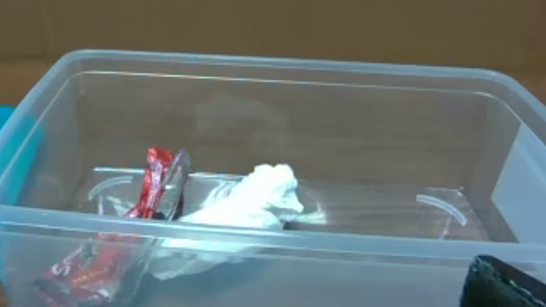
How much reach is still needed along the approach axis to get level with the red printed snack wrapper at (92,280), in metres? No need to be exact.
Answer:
~0.13 m
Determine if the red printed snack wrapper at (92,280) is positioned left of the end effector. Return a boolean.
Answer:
True
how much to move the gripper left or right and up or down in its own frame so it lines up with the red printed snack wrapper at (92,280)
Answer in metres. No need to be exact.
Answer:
Left: 0.05 m / down: 0.13 m
